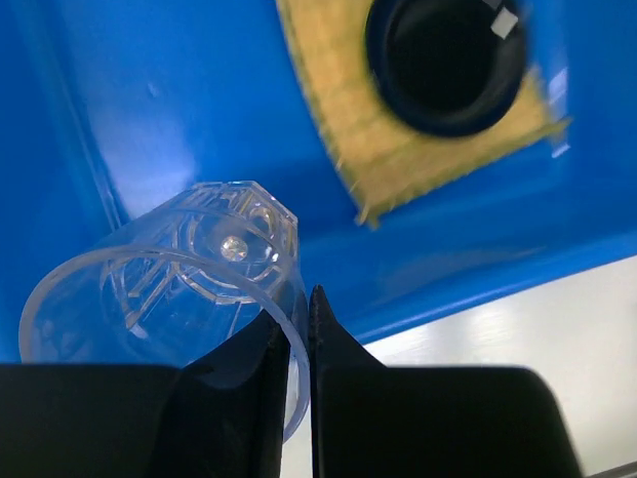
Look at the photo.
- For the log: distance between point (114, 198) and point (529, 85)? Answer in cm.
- 38.5cm.
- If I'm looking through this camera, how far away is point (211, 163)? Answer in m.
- 0.332m.
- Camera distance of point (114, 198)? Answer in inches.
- 12.5in.
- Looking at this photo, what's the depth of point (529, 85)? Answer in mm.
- 381mm.
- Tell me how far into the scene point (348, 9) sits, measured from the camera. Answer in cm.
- 33.1cm.
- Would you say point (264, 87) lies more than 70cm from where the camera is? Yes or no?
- No.
